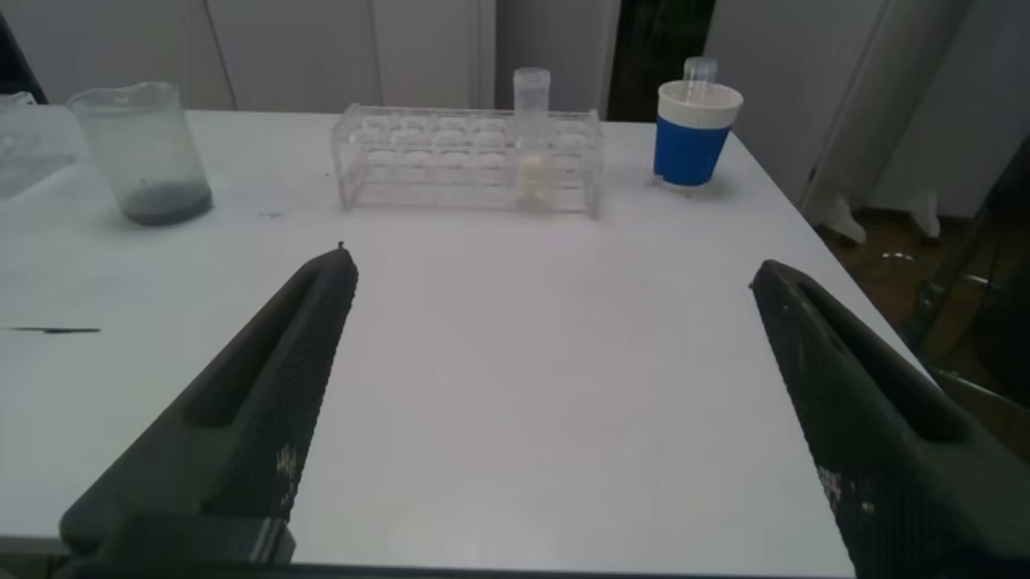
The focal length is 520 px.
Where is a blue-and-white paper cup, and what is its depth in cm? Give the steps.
Position in the image: (696, 121)
Endpoints: (694, 185), (700, 99)
Apparent size = √((700 - 694)² + (185 - 99)²) = 86 px
Actual size ≈ 8.6 cm
Depth = focal length × actual size / apparent size = 520 × 8.6 / 86 = 52.0 cm
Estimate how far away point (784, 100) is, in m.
1.47
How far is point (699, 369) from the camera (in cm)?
34.1
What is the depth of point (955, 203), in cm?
178.1
